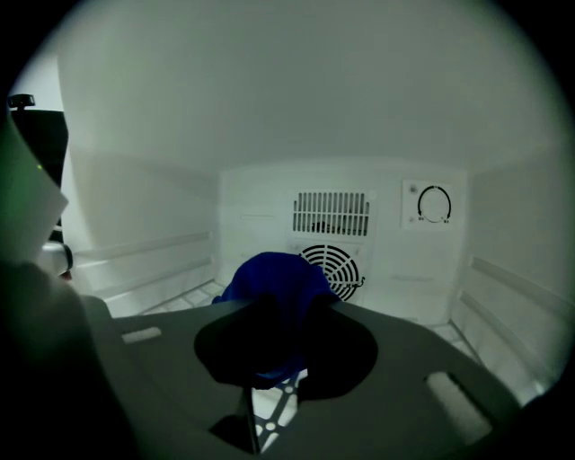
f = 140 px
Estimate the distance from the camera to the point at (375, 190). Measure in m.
0.130 m

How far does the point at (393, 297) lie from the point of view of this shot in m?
0.129 m

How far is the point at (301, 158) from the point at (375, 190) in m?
0.091 m

